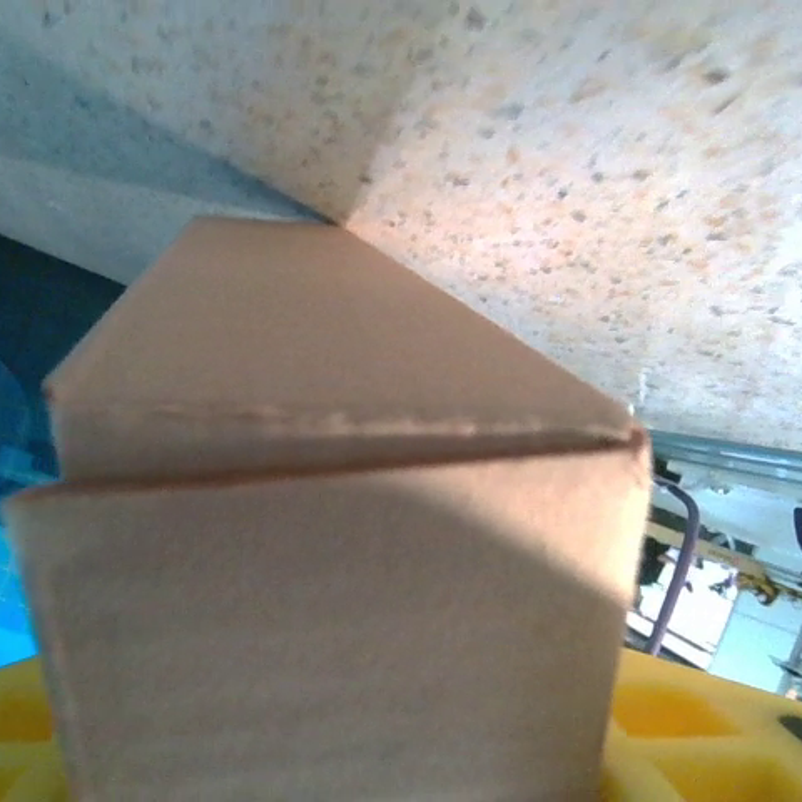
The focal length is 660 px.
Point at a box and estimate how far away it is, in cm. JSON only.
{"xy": [328, 558], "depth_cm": 4.7}
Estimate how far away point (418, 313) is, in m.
0.079
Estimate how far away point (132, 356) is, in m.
0.054
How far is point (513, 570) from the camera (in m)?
0.050
